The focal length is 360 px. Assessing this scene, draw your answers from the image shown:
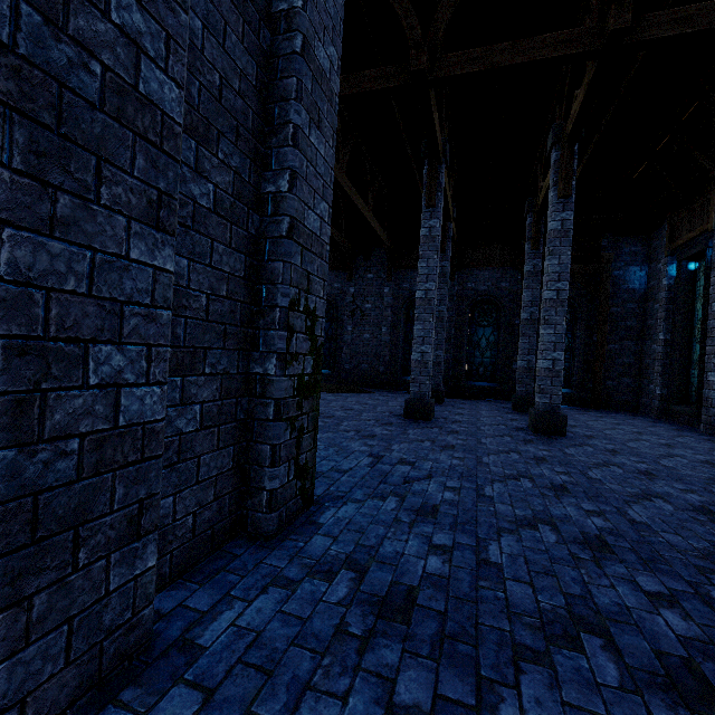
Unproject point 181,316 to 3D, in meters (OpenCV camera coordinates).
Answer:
(-1.11, -0.26, 2.25)

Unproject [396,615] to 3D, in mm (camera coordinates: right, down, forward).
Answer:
(233, 1556, 2160)

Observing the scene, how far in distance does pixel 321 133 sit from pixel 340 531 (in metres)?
3.61

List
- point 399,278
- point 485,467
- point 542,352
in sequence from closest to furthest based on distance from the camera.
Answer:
point 485,467, point 542,352, point 399,278

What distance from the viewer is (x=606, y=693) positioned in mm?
1723

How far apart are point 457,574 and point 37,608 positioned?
2397 millimetres

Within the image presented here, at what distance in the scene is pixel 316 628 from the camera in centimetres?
202

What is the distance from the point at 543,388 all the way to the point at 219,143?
8255 millimetres

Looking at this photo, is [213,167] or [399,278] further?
[399,278]

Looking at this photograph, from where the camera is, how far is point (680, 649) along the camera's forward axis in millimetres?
2025

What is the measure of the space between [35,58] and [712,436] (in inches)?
544

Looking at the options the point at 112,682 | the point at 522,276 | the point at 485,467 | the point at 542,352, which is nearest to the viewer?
the point at 112,682

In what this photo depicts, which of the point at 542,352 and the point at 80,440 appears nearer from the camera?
the point at 80,440

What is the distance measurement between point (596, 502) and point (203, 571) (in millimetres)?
4263

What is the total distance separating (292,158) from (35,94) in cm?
191

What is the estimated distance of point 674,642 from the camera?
207 cm

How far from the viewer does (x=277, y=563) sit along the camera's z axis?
8.55 ft

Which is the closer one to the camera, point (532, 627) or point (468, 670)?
point (468, 670)

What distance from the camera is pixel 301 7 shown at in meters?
2.89

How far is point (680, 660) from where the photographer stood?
1.95m

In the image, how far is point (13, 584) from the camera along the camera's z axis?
1253mm

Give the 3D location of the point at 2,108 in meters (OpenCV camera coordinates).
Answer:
(-1.14, -0.80, 1.15)

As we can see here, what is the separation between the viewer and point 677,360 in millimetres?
11938
